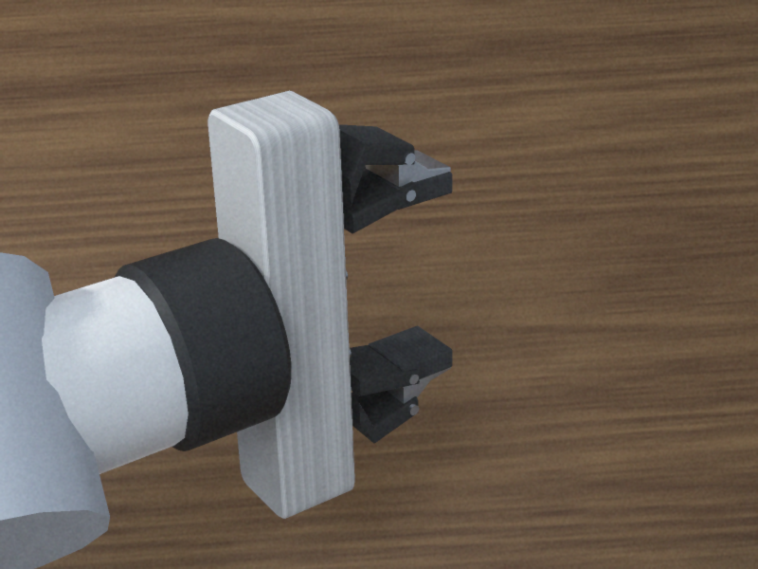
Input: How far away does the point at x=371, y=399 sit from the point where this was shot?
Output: approx. 546 mm
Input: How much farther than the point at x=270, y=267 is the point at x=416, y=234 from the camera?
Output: approx. 258 mm
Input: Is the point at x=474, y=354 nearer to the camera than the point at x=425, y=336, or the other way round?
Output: the point at x=425, y=336
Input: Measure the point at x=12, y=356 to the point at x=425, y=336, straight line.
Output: approx. 192 mm
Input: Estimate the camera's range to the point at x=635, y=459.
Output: approx. 680 mm
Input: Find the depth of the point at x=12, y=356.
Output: approx. 415 mm
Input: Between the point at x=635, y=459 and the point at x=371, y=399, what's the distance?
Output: approx. 196 mm
